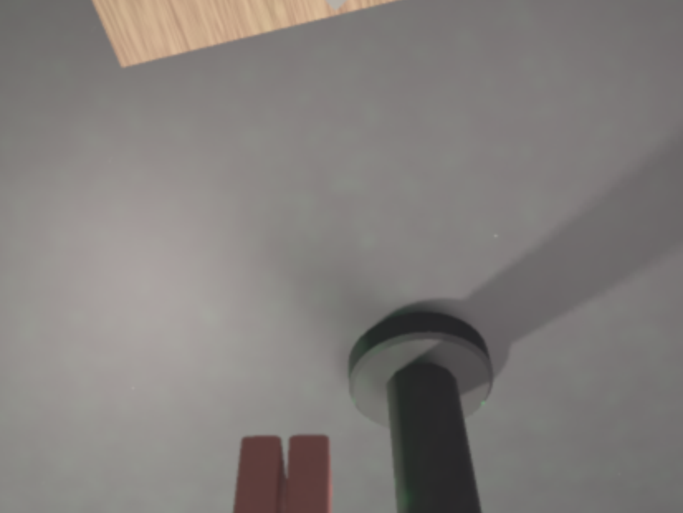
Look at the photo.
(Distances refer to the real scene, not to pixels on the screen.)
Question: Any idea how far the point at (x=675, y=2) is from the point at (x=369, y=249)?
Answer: ~19.5 cm

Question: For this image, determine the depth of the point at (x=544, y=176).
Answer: ~41.3 cm

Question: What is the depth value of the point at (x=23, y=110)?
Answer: ~38.1 cm

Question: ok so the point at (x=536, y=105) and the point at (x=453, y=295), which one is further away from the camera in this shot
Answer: the point at (x=453, y=295)

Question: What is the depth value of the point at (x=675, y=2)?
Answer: ~35.7 cm

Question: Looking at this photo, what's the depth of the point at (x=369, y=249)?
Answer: ~44.0 cm

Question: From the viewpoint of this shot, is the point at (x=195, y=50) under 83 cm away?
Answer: yes

